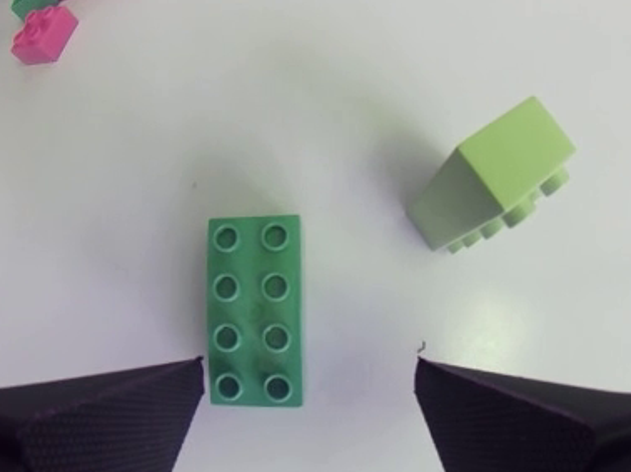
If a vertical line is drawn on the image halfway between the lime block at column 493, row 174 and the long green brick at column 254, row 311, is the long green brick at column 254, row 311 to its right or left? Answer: Left.
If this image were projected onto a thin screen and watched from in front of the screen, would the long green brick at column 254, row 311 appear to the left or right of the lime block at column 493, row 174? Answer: Left.
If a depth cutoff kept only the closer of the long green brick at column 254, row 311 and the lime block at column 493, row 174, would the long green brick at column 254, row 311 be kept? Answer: No.
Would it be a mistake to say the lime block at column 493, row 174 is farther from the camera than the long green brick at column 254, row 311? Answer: Yes.
